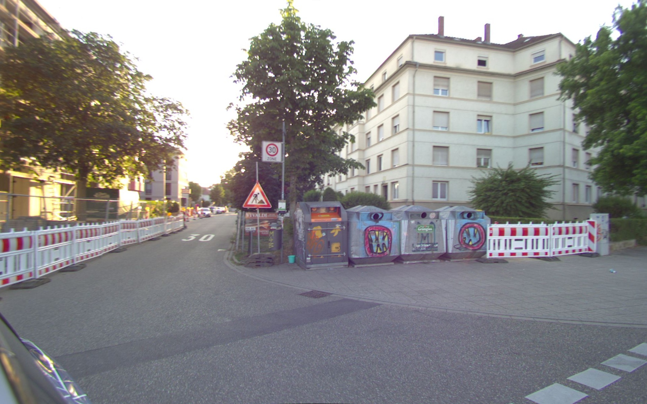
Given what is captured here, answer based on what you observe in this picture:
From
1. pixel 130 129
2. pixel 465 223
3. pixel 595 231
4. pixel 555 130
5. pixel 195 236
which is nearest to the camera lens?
pixel 465 223

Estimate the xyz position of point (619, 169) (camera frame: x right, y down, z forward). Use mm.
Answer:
(13635, -1400, 15238)

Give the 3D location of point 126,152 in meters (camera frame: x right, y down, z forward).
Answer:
(-10.22, -2.54, 17.91)

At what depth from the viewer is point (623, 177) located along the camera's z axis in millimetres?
15139

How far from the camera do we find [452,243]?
9.82 m

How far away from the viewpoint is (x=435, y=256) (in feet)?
31.9

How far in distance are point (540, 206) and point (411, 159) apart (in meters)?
13.0

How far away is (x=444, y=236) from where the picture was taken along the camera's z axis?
9.74 m

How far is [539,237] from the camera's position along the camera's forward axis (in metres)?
10.2

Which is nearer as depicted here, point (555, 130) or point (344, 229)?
point (344, 229)

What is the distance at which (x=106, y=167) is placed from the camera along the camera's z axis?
65.2 feet

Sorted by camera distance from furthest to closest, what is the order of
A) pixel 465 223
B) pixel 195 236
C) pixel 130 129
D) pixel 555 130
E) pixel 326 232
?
pixel 555 130 → pixel 195 236 → pixel 130 129 → pixel 465 223 → pixel 326 232

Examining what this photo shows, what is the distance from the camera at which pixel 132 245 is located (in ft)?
48.4

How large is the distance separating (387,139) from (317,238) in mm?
25860

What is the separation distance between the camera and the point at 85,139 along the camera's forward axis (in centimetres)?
1575

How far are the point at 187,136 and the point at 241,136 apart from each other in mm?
3733

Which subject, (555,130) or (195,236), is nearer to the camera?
(195,236)

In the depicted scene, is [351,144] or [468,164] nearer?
[351,144]

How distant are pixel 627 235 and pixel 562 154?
1601 cm

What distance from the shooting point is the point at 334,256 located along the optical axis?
29.8 feet

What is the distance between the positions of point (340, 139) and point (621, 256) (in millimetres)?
11054

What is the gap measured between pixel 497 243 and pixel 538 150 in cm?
2472

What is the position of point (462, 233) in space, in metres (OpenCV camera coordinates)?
(4.21, 0.92, 9.84)
